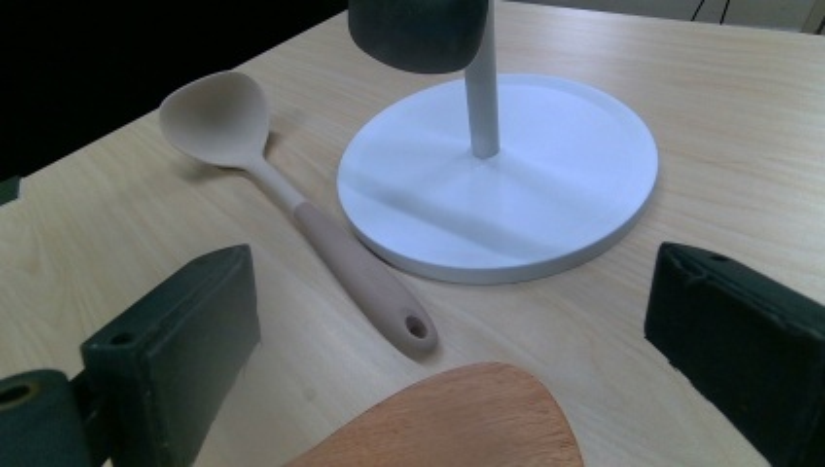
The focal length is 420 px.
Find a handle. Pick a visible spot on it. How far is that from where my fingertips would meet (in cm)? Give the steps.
Where the fingertips would meet: pixel (445, 257), depth ~ 11.2 cm
Handle: pixel (390, 306), depth ~ 21.0 cm
Ahead = object depth - fingertip depth = 21.0 - 11.2 = 9.8 cm
Right of the fingertips ~ -2.0 cm
Down from the fingertips ~ 3.0 cm
Distance = sqrt(ahead**2 + right**2 + down**2) = sqrt(9.8**2 + (-2.0)**2 + 3.0**2) = 10.4 cm
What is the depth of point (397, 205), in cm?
26.6
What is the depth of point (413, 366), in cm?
20.1
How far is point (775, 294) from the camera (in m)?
0.068
